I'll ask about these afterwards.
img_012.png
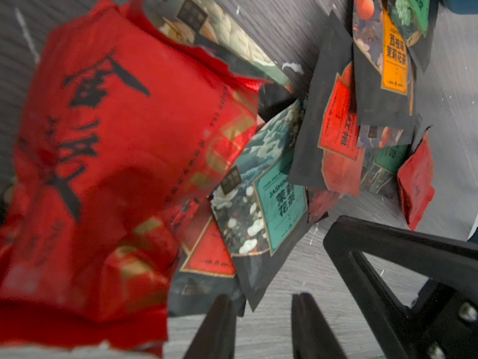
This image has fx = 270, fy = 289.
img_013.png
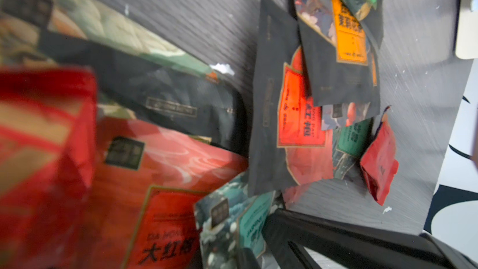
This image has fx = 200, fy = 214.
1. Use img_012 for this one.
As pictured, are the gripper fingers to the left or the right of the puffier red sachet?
Right.
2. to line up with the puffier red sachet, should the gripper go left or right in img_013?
Right.
